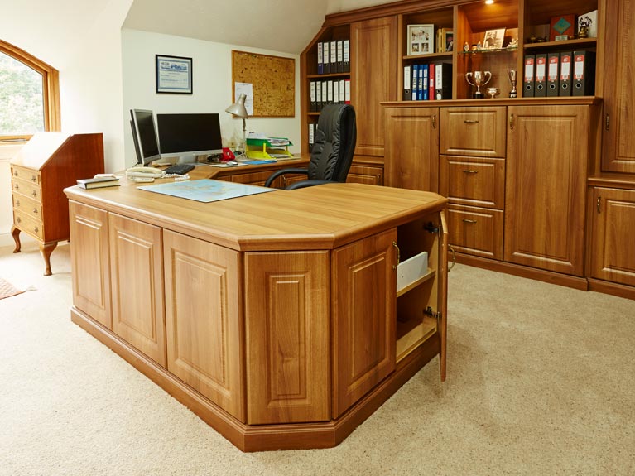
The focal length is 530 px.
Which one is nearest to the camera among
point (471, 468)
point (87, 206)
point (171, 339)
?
point (471, 468)

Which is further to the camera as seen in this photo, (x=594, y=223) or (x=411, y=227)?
(x=594, y=223)

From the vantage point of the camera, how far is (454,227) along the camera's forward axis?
14.2 ft

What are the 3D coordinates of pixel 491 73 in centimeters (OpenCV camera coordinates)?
(145, -138, 447)

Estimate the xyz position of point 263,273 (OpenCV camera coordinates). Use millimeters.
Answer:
(-186, 123, 1852)

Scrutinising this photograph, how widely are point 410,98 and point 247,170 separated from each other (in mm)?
1595

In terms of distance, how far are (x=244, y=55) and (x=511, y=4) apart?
2329mm

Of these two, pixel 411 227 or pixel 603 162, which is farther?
pixel 603 162

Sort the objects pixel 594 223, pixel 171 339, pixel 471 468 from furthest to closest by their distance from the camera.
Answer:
pixel 594 223 > pixel 171 339 > pixel 471 468

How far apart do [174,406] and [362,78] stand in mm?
3709

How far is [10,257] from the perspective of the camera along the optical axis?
4.54 metres

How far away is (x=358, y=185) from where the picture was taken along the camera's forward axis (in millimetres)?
2957

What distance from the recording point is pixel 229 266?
1878 mm

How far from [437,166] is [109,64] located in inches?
107

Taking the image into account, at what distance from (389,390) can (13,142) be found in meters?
4.20

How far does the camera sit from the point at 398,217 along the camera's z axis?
2170 mm

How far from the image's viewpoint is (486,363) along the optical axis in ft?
8.64

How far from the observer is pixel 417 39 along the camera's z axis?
15.4 feet

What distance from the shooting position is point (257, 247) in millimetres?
1819

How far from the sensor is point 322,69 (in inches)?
211

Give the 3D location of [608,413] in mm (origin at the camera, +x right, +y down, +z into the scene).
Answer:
(1192, 718, 2187)

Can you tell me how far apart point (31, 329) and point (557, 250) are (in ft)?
11.3

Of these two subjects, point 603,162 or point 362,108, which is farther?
point 362,108
